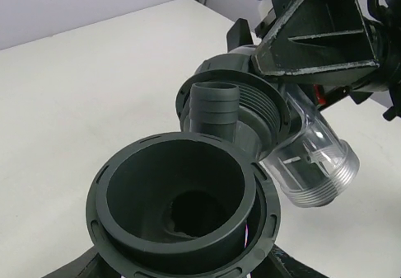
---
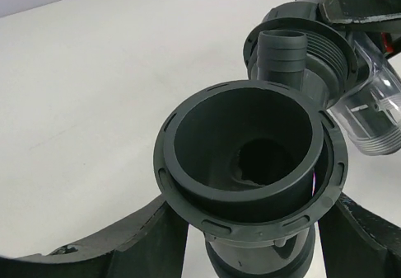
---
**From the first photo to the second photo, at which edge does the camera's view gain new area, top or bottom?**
Bottom.

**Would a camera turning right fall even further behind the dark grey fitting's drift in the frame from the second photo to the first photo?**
Yes.

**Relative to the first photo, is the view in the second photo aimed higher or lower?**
Lower.

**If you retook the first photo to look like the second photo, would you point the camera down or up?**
Down.

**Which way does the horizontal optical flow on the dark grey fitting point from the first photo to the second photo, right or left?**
Right.

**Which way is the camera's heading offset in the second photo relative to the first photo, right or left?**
Left.

